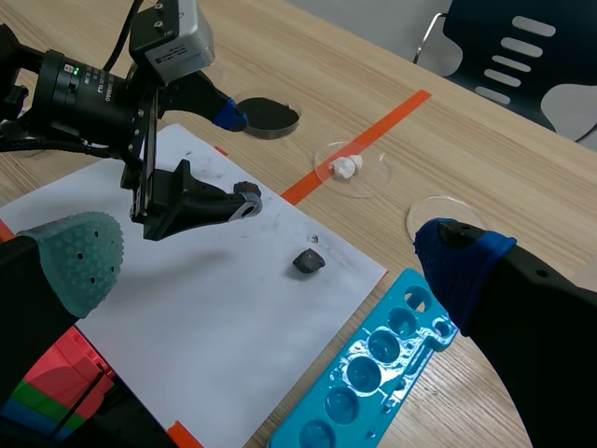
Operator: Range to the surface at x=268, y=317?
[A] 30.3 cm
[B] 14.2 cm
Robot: [A]
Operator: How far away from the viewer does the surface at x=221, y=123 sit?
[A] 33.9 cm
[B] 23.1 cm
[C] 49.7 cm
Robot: [A]
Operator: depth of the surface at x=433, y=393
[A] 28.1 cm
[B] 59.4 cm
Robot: [A]
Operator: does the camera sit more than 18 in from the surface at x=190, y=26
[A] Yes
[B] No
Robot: [B]
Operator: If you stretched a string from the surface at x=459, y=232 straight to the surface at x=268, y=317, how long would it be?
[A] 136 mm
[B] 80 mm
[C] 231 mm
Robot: [C]
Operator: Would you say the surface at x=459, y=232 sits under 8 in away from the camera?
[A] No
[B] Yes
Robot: [B]
